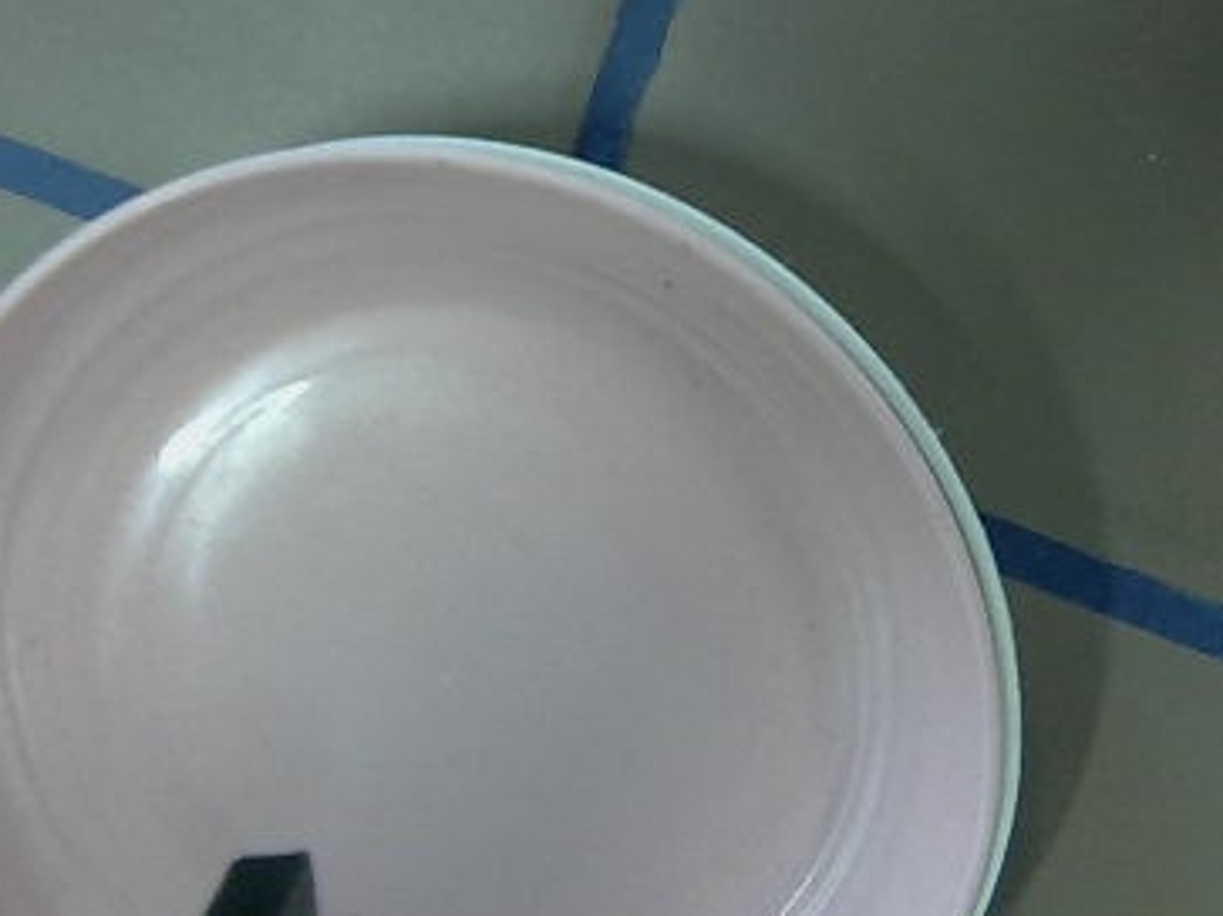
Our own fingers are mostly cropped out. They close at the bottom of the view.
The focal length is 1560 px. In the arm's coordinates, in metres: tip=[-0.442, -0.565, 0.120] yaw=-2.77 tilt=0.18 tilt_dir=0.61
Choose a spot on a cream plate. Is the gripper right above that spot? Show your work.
Cream plate: pixel (409, 510)
Going straight down, the gripper lands at: (852, 554)
Gap right in the image ≈ -0.082 m
Gap up in the image ≈ 0.003 m
Image right, in the arm's axes = (cos(yaw), sin(yaw)) = (cos(-2.77), sin(-2.77)) = (-0.932, -0.363)
Image up, in the arm's axes = (-sin(yaw), cos(yaw)) = (0.363, -0.932)
Move = gap right × image right + gap up × image up = -0.082 × (-0.932, -0.363) + 0.003 × (0.363, -0.932) = (0.078, 0.027) m
New position = tip + move = (-0.442, -0.565) + (0.078, 0.027) = (-0.364, -0.538) m
Length of the move = √(0.078² + 0.027²) = 0.083 m
Lined up (within 0.02 m)? 0.083 ≥ 0.02, so no
